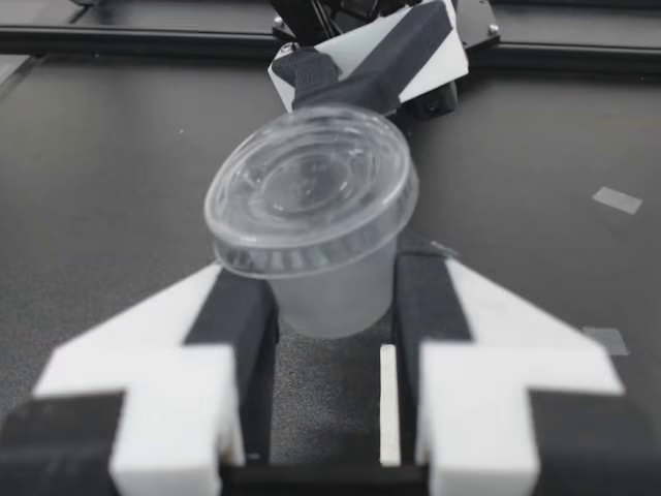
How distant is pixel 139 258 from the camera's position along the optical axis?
353 millimetres

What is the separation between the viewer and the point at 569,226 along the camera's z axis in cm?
37.7

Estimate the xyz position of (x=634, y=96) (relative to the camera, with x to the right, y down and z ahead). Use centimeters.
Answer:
(23.3, -12.2, 49.8)

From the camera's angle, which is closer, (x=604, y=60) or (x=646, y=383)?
(x=646, y=383)

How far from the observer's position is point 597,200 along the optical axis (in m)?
0.397

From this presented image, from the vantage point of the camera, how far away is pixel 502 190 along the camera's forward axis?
40.4 centimetres

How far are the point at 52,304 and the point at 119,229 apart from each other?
0.062m

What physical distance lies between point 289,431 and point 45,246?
181mm

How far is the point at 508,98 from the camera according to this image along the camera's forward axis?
1.614 feet

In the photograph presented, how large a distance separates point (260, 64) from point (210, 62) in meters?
0.041

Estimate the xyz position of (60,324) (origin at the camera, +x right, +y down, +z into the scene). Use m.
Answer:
(-0.129, 0.033, 0.318)

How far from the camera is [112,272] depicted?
0.346 m

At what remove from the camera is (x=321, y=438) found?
10.70 inches

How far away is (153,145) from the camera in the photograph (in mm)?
438

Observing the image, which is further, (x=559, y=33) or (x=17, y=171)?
(x=559, y=33)

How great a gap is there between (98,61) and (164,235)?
23.9 cm

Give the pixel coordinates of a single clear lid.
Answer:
(310, 185)

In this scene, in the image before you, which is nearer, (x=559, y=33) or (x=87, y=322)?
(x=87, y=322)
